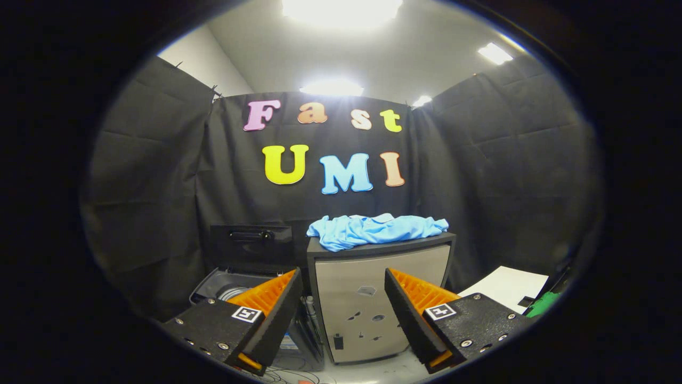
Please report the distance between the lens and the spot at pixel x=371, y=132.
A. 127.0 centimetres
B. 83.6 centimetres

A

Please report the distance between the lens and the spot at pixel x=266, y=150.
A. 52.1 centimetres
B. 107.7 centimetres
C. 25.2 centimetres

B

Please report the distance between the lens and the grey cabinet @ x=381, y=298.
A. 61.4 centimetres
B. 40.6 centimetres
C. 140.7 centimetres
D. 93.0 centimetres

B

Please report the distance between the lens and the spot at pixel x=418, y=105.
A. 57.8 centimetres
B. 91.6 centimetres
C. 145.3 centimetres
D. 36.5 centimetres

C

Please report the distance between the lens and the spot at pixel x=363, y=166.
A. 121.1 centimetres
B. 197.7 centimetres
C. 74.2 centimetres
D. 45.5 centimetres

A

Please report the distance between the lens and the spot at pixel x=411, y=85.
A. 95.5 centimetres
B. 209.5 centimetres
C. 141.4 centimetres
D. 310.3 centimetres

B

